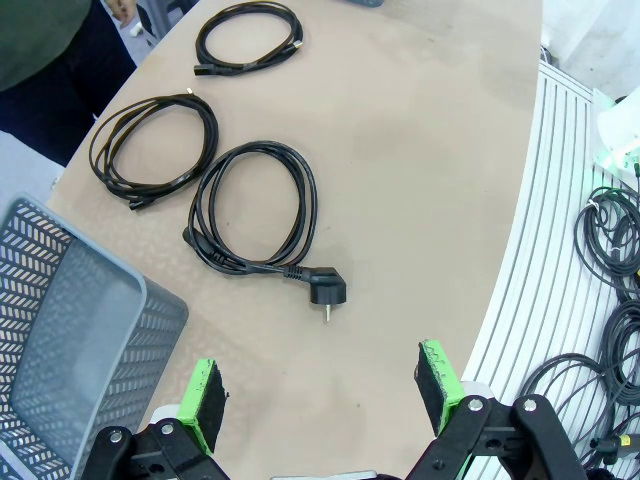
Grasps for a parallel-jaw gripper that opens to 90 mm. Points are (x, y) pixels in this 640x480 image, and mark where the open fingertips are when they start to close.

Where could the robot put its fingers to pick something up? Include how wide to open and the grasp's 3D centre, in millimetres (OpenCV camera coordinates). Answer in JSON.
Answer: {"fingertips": [[254, 287], [273, 235]], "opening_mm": 61, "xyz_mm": [-60, 18, 392]}

